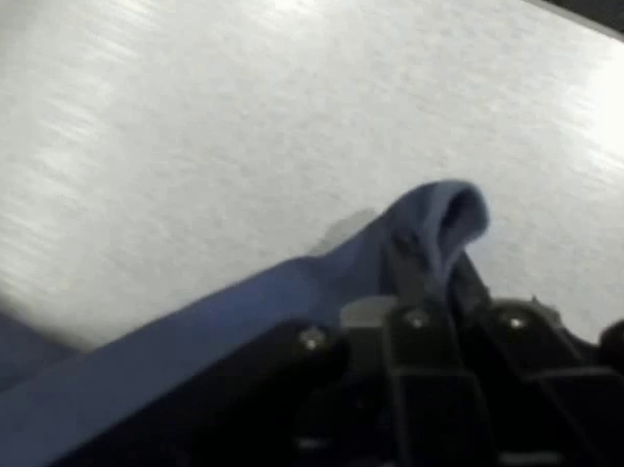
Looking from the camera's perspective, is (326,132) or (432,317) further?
(326,132)

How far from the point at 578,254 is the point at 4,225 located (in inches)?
5.80

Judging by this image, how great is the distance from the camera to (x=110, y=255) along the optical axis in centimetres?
19.7

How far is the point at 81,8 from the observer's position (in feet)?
0.635

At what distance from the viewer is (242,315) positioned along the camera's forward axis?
178 millimetres

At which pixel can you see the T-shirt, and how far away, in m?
[194, 336], 0.178 m

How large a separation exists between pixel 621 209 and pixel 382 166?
0.060 m

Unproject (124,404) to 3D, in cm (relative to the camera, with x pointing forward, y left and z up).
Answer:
(17.8, 4.4, -4.0)

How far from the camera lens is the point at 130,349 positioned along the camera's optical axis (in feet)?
0.585

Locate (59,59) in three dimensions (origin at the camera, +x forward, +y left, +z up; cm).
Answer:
(19.4, 6.6, 4.6)

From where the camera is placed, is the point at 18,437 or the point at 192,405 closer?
the point at 192,405

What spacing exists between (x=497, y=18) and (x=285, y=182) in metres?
0.067

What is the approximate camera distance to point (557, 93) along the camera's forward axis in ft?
0.623

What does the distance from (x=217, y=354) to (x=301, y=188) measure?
0.047 meters

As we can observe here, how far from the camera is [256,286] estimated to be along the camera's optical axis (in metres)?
0.179

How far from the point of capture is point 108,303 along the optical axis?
19.7 cm

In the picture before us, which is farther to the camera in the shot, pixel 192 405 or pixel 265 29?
pixel 265 29

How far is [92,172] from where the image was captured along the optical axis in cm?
19.5
